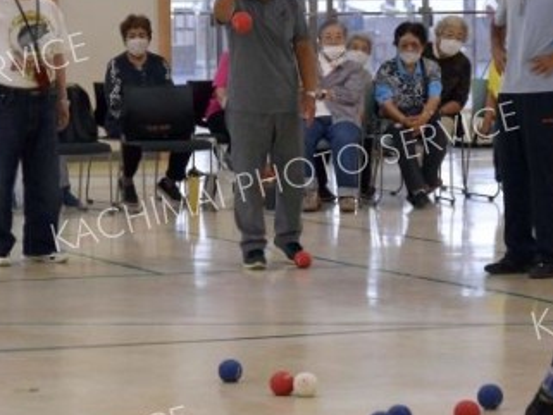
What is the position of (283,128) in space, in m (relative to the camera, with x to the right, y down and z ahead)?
(0.03, -0.38, 12.59)

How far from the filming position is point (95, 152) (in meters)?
16.2

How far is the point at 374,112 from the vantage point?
17436mm

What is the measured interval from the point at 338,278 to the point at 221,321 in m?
1.80

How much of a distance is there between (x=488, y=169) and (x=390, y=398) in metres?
11.7

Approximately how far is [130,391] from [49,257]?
15.6 ft

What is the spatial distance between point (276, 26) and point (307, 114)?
17.4 inches

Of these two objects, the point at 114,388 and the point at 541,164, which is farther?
the point at 541,164

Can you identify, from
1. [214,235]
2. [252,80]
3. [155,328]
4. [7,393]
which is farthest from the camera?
[214,235]

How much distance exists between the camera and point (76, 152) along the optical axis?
52.5ft

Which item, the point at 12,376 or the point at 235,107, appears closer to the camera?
the point at 12,376

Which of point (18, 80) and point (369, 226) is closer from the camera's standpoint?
point (18, 80)

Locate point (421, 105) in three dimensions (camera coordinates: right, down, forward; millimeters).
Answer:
(947, -665, 17280)

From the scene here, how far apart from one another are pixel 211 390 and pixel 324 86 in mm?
8556

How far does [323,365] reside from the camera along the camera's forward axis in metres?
9.33

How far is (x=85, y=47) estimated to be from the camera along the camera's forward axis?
2022 centimetres

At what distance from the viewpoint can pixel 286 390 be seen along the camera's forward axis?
861cm

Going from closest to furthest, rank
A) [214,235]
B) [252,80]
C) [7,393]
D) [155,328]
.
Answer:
1. [7,393]
2. [155,328]
3. [252,80]
4. [214,235]

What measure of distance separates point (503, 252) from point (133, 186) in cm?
371

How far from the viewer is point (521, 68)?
1207cm

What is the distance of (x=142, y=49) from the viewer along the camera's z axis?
16.8m

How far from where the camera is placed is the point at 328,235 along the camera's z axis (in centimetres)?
1495

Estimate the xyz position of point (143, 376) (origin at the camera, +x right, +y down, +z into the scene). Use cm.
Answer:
(-46, 58, 909)
